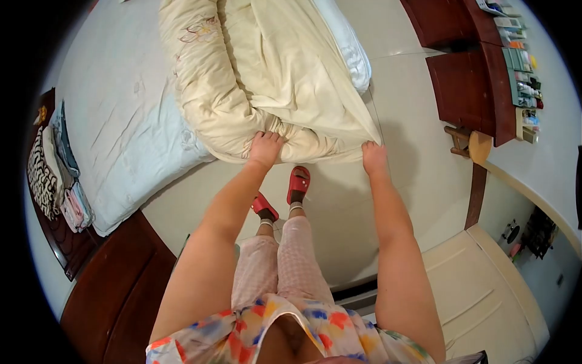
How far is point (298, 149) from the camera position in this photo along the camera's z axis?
1.913 ft

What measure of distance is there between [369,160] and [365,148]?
0.053m

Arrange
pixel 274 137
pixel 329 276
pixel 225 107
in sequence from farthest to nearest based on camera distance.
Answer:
pixel 329 276 → pixel 274 137 → pixel 225 107

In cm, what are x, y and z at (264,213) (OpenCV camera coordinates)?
(-26.9, 15.5, 111.9)

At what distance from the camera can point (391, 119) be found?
929mm

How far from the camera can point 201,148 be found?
577 mm

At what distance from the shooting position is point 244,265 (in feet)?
2.161

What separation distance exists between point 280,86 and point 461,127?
1226 millimetres

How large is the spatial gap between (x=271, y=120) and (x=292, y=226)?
0.462 metres

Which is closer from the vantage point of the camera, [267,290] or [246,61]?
[246,61]

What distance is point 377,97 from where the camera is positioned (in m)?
0.877

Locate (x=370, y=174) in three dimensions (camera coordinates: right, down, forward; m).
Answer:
(0.184, -0.041, 0.524)

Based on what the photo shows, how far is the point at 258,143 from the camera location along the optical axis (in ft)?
1.625

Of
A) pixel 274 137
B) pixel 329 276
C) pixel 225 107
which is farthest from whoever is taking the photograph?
pixel 329 276

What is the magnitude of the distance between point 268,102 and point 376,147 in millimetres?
350

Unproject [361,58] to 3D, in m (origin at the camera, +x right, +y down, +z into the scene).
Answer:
(0.162, -0.396, 0.449)

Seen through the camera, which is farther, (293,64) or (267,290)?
(267,290)

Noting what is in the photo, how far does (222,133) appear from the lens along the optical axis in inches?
16.39

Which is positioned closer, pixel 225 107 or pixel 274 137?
pixel 225 107

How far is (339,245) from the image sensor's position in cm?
137.0

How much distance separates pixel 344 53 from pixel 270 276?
79.1cm

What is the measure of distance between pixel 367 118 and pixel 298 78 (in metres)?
0.233

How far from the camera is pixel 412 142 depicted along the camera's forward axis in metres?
0.981
